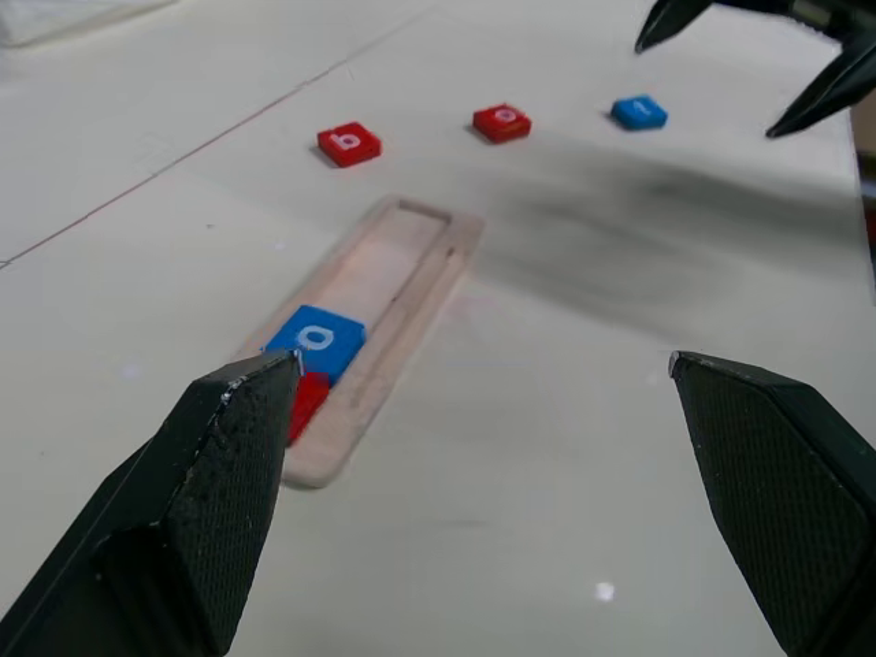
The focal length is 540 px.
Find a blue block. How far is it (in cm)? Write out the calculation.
Position in the image: (639, 111)
Edge pixels: (608, 112), (667, 112)
Size in the image = 667 - 608 = 59 px
Physical size: about 4.4 cm
Distance from the camera = focal length * physical size / size in the image = 540 * 4.4 / 59 = 40.3 cm
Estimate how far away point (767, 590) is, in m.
0.073
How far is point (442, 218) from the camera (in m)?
0.307
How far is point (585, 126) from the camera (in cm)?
40.8
